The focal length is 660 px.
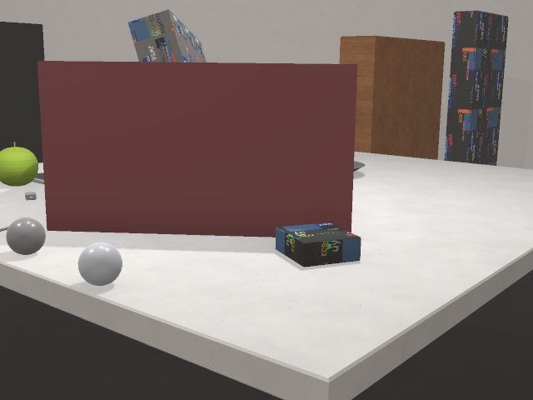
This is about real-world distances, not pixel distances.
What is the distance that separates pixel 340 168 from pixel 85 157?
1.073 feet

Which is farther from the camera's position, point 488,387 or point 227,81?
point 488,387

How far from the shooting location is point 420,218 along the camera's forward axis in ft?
3.155

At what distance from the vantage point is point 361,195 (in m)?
1.134

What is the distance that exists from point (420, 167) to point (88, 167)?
33.49 inches

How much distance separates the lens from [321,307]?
601 mm

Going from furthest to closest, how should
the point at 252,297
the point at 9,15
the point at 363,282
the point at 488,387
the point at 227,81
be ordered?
the point at 9,15 → the point at 488,387 → the point at 227,81 → the point at 363,282 → the point at 252,297

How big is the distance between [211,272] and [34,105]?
2.928m

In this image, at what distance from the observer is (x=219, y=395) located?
5.451ft

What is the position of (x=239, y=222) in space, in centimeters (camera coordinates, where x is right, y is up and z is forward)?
(-3.5, -2.9, 84.6)

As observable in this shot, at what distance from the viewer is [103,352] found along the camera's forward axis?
1.905 meters

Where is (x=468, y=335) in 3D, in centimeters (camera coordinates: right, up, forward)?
(63.3, -42.4, 205.5)

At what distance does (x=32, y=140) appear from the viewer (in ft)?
11.028

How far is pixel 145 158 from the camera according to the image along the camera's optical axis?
83.9 cm

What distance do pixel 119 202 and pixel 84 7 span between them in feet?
10.503

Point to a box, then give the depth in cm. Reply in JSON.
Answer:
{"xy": [317, 244], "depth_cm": 72.1}

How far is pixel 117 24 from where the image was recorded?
3762 millimetres

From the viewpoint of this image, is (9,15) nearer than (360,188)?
No
